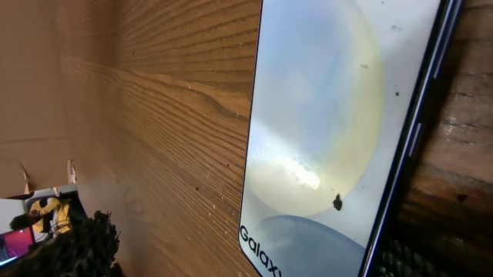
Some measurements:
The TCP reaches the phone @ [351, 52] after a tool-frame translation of 36 millimeters right, 62 millimeters up and 16 millimeters forward.
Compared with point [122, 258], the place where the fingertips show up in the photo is higher.
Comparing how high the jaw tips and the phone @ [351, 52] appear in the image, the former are lower.
